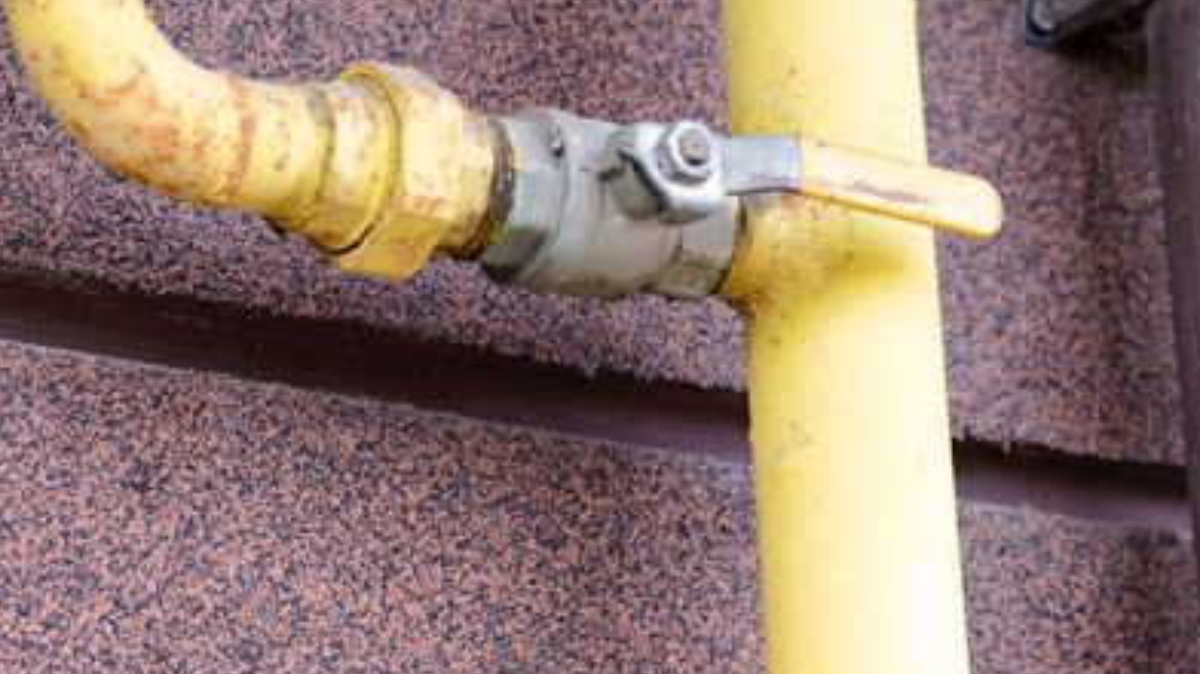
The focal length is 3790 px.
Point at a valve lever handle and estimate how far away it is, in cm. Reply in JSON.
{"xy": [864, 182], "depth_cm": 102.7}
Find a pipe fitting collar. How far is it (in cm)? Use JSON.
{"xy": [411, 173], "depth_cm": 98.1}
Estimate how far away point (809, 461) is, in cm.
103.3
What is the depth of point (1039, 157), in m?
1.220
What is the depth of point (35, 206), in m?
1.032
